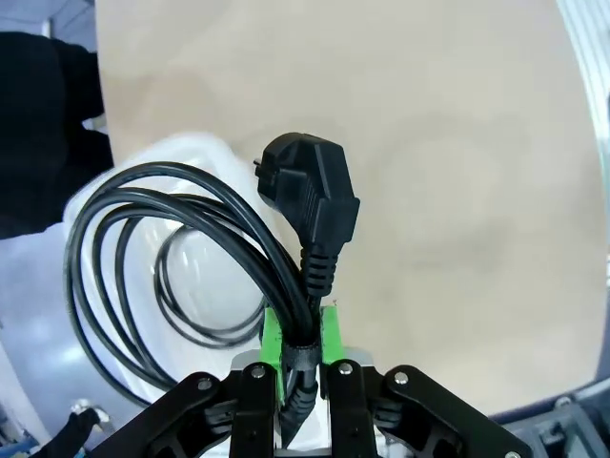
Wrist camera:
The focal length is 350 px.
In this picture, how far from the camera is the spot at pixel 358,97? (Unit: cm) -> approximately 33.5 centimetres
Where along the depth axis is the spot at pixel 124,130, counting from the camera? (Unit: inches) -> approximately 15.6 inches
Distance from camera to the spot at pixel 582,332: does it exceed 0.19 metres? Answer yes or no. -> yes
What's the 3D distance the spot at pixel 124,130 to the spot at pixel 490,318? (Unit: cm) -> approximately 50.9 centimetres
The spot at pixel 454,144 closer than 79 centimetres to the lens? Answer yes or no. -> yes
